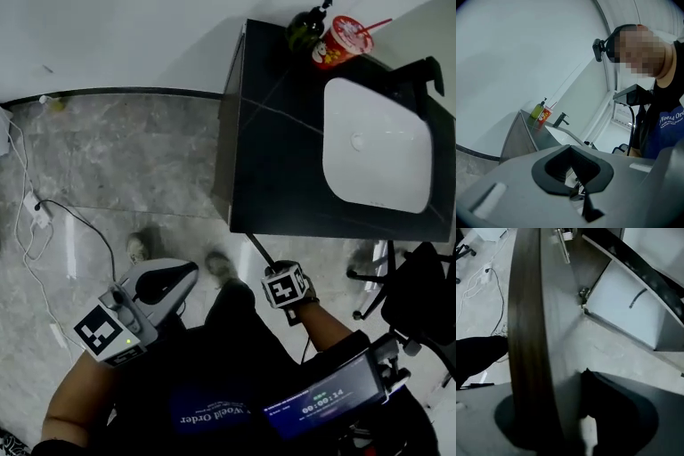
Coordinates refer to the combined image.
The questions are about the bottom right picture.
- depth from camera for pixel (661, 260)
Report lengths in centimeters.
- 47.7 centimeters.
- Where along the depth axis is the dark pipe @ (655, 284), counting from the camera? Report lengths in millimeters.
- 234 millimeters.
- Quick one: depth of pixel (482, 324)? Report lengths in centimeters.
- 83.8 centimeters.
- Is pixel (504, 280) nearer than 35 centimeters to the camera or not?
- No.
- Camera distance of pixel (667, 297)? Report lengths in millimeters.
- 244 millimeters.
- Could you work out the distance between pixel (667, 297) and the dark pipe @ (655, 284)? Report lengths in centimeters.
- 5.8 centimeters.
